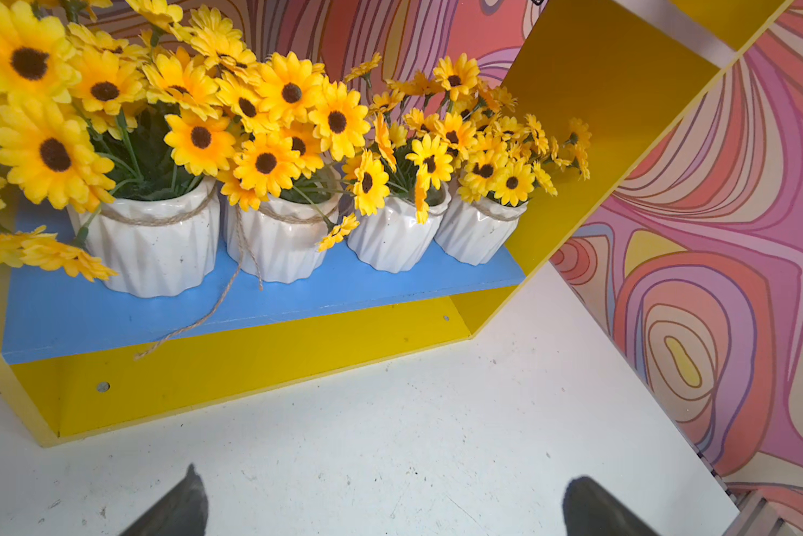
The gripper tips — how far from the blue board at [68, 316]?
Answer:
Around 25.2 centimeters.
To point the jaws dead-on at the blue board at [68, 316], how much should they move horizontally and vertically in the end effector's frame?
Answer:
20.6 centimeters to the left / 3.3 centimeters down.
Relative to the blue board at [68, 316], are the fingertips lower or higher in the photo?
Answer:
Lower.
